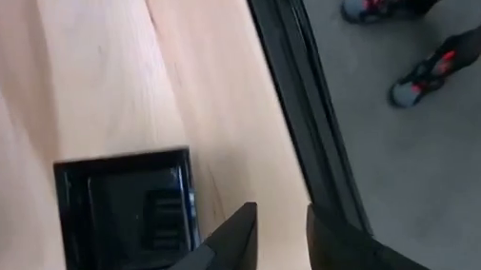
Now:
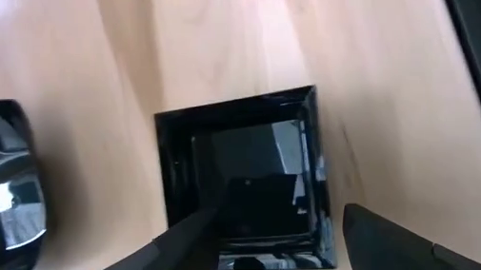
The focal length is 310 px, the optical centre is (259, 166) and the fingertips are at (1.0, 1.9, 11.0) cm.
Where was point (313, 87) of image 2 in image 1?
[188, 149]
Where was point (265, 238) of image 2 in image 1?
[154, 259]
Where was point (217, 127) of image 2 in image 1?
[111, 174]
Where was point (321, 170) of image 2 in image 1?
[194, 208]
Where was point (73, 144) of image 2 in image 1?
out of view
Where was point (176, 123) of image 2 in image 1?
[74, 171]
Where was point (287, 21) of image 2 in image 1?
[168, 88]
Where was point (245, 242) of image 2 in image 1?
[138, 264]
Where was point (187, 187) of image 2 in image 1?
[82, 221]
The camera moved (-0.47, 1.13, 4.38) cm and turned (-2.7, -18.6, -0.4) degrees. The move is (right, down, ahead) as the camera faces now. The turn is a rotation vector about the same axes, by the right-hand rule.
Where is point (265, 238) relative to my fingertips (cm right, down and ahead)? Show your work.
Match in image 1: (154, 259)
Lens distortion: small
With the camera's turn undone = (154, 259) rotated by (2.7, 18.6, 0.4) degrees = (258, 238)
Parallax in x = 258 - 265 = -7 px, too small to triangulate
Depth by eye ≈ 12.2 cm
Right of the camera = (x - centre x) · depth / focal length = (265 - 259) · 12.2 / 310 = 0.2 cm
Down from the camera = (y - centre y) · depth / focal length = (238 - 166) · 12.2 / 310 = 2.8 cm
From the fingertips = (right, down, depth) - fingertips = (0.2, 2.8, 12.2) - (1.0, 1.9, 11.0) = (-0.8, 0.9, 1.2) cm
If I closed now, would that point be between the fingertips? maybe
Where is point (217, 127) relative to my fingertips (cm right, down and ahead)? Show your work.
Match in image 1: (111, 174)
Lens distortion: small
With the camera's turn undone = (111, 174) rotated by (2.7, 18.6, 0.4) degrees = (221, 159)
Parallax in y = 159 - 127 = 32 px
Pixels from centre = 159 - 166 = -7 px
Depth = (focal length · move down - pixels from centre · move ahead) / parallax = (310 · 1.13 - (-7) · 4.38) / 32 = (350.3 - (-30.66)) / 32 = 380.96 / 32 = 11.9 cm
Right of the camera = (x - centre x) · depth / focal length = (217 - 259) · 11.9 / 310 = -1.6 cm
Down from the camera = (y - centre y) · depth / focal length = (127 - 166) · 11.9 / 310 = -1.5 cm
From the fingertips = (right, down, depth) - fingertips = (-1.6, -1.5, 11.9) - (1.0, 1.9, 11.0) = (-2.6, -3.4, 0.9) cm
If I closed now, would that point be between the fingertips? no
